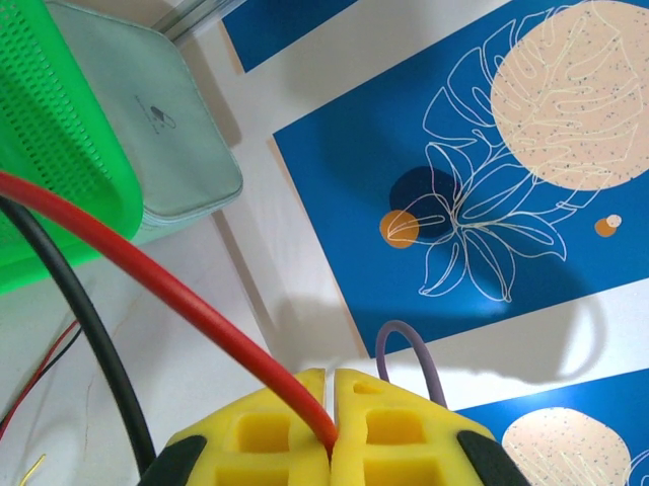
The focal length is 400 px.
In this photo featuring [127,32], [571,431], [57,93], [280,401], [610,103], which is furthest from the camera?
[571,431]

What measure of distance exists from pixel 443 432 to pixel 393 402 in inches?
0.47

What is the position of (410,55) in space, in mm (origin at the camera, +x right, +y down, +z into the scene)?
(124, -274, 579)

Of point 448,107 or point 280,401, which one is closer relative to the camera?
point 280,401

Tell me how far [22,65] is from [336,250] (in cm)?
46.1

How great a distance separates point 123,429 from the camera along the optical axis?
39.1 centimetres

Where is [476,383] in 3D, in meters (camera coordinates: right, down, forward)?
(0.242, 0.226, 0.636)

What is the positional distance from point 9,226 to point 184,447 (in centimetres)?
40.6

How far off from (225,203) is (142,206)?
0.159m

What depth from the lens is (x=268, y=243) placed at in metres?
0.707

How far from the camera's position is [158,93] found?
0.499 m

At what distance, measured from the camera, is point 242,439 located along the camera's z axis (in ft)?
0.225

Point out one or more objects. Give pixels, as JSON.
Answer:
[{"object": "red cable", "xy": [152, 279]}]

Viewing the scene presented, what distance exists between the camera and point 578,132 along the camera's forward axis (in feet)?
1.742

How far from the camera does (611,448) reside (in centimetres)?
58.7

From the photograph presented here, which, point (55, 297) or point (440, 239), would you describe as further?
point (440, 239)

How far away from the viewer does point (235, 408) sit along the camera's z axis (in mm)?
73

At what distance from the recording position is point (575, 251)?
1.829ft
